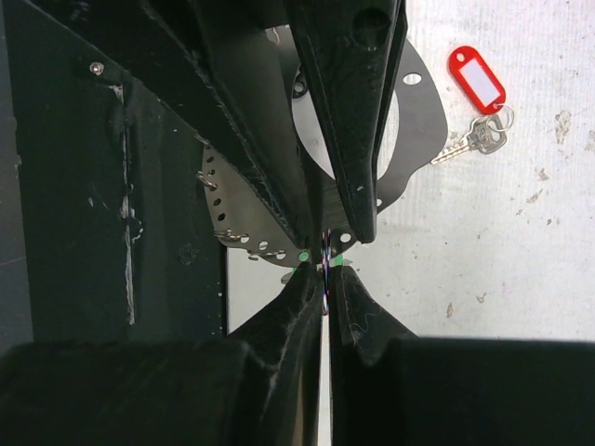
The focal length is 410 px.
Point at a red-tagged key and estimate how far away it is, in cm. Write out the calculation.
Pixel: (469, 69)
Opposite edges: (455, 50), (498, 110)
Span in pixels = √((498 - 455)² + (110 - 50)²) = 74 px
Physical span ≈ 4.8 cm
Distance = focal length · physical span / span in pixels = 410 · 4.8 / 74 = 26.6 cm
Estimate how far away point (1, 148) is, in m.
0.264
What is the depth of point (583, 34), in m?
0.262
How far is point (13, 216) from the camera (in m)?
0.270
